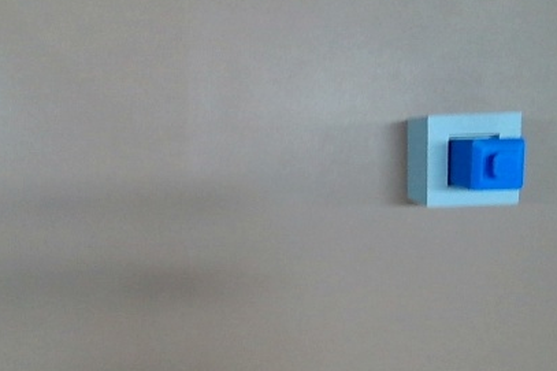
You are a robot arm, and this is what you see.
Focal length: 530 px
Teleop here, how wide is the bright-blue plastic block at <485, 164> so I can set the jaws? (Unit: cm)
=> Something like 5 cm.
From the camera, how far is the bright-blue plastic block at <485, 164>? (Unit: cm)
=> Looks like 47 cm.
